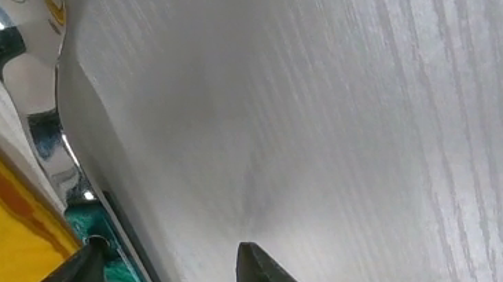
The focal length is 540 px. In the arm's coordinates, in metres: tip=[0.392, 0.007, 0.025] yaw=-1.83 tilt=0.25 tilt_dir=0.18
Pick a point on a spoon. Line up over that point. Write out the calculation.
Spoon: pixel (37, 118)
Where the gripper would land: (171, 231)
Gap right in the image ≈ -0.032 m
Gap up in the image ≈ 0.039 m
Image right, in the arm's axes = (cos(yaw), sin(yaw)) = (cos(-1.83), sin(-1.83)) = (-0.256, -0.967)
Image up, in the arm's axes = (-sin(yaw), cos(yaw)) = (0.967, -0.256)
Move = gap right · image right + gap up · image up = -0.032 · (-0.256, -0.967) + 0.039 · (0.967, -0.256) = (0.046, 0.021) m
Goal = tip + move = (0.392, 0.007) + (0.046, 0.021) = (0.438, 0.028) m
Distance to move = √(0.046² + 0.021²) = 0.051 m
Lined up before the move (within 0.02 m)? 0.051 ≥ 0.02, so no
